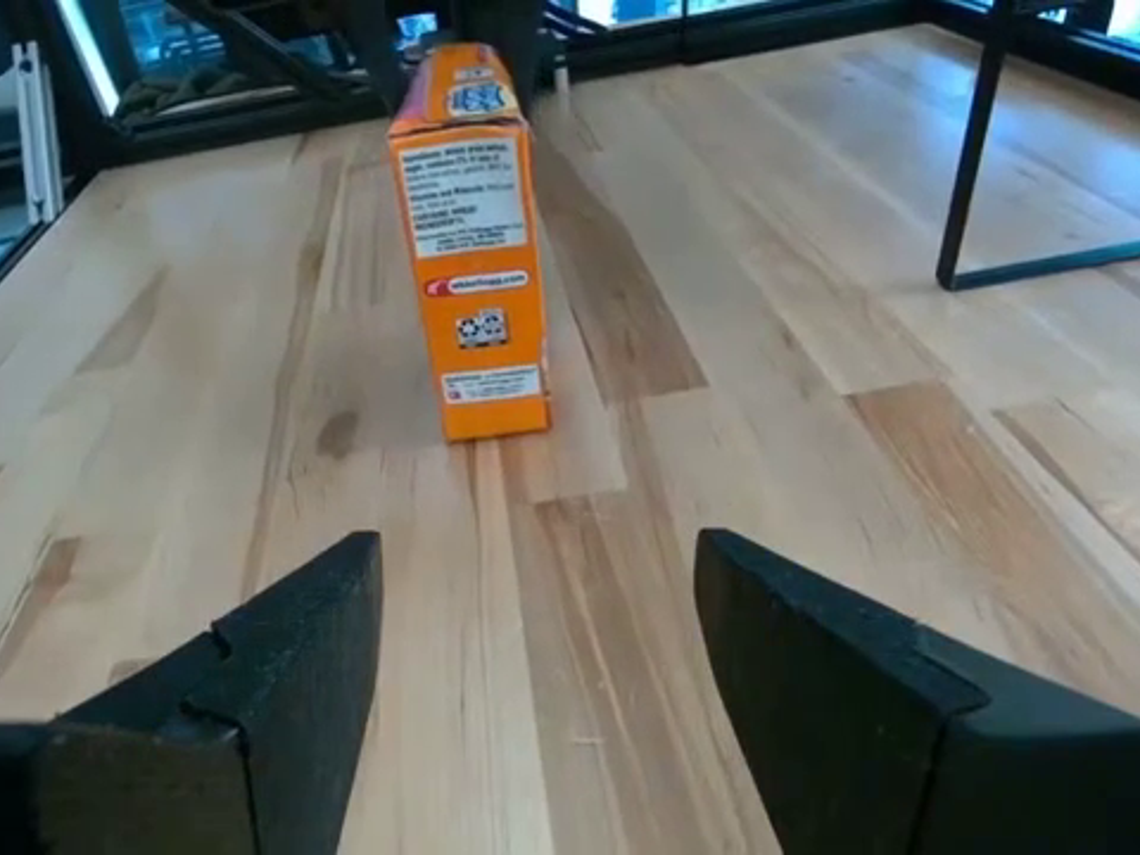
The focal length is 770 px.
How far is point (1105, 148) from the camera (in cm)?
42.1
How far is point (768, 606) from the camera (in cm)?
8.3
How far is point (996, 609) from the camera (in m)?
0.214
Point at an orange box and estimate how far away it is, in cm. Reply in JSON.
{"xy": [457, 138], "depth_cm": 23.0}
